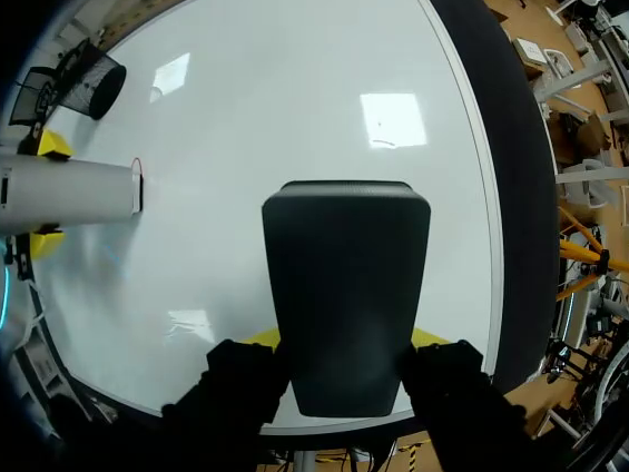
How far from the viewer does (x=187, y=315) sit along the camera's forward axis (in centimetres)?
19.3

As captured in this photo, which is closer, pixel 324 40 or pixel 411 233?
pixel 411 233

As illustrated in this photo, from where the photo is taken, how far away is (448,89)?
0.162 m

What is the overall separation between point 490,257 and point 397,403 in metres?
0.180

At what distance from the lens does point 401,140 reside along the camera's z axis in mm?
170

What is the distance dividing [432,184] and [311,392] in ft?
0.564

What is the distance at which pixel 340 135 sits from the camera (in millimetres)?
172

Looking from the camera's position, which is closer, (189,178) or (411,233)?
(411,233)

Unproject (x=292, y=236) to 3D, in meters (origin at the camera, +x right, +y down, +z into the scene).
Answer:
(-0.007, 0.000, 0.070)

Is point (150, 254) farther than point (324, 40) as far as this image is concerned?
Yes

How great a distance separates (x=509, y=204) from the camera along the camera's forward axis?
0.168m

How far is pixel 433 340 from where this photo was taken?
3.46 inches

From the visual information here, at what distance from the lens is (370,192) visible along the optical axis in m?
0.066

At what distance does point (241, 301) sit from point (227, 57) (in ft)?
0.759

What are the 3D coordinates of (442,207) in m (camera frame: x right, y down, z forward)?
(0.105, -0.024, 0.172)

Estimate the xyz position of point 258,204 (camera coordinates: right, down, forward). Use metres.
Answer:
(-0.044, -0.025, 0.180)

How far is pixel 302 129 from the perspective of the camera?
0.569ft

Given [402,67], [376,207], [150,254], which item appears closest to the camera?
[376,207]

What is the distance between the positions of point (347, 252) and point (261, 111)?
0.526 feet

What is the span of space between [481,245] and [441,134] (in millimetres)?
107

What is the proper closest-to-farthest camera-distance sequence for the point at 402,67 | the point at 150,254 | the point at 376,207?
the point at 376,207 → the point at 402,67 → the point at 150,254

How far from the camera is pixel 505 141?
0.163 meters

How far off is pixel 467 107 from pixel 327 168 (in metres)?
0.149
